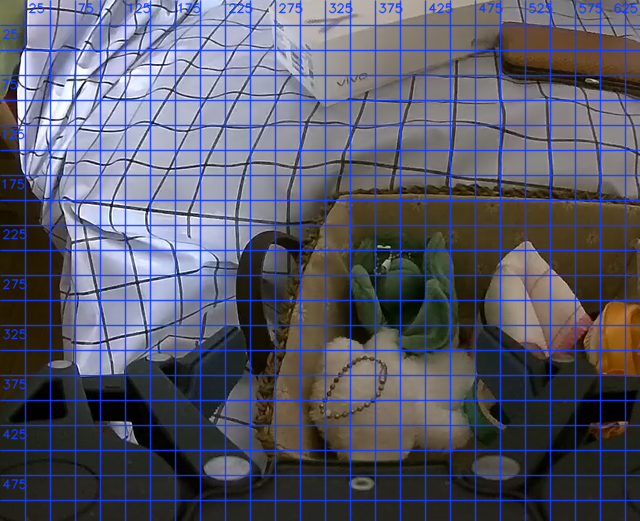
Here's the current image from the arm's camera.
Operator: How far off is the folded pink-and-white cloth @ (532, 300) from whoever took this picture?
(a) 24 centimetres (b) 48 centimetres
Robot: a
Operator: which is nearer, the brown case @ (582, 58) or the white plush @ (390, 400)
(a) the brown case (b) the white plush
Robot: b
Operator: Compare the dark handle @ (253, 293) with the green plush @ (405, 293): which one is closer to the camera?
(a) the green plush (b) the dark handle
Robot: b
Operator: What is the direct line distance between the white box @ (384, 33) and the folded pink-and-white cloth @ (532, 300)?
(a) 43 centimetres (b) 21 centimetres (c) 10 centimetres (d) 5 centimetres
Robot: b
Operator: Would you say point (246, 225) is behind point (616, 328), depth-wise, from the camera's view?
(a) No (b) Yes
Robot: b
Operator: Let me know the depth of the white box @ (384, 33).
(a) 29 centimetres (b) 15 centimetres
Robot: a
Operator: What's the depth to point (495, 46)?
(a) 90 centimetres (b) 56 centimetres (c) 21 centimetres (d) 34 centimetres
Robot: d
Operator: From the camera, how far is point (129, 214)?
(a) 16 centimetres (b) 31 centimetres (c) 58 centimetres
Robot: b
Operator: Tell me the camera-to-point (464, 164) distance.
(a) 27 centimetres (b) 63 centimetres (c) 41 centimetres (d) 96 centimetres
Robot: a
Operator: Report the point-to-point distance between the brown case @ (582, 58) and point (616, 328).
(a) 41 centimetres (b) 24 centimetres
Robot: b
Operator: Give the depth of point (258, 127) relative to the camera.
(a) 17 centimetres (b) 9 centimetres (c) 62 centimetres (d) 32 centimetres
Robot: d
